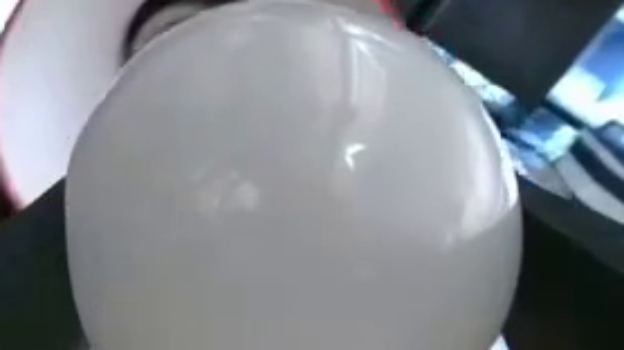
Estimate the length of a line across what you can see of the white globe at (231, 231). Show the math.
True size ≈ 5.3 cm
Edges: (68, 231), (519, 231)
Apparent size = 519 - 68 = 451 px
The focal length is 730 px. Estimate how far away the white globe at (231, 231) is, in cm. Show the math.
Depth = focal length · true size / apparent size = 730 · 5.3 / 451 = 8.6 cm
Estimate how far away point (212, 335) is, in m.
0.080
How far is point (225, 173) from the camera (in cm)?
8.0
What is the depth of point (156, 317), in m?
0.081
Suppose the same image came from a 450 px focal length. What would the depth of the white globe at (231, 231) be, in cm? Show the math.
Depth = focal length · true size / apparent size = 450 · 5.3 / 451 = 5.3 cm
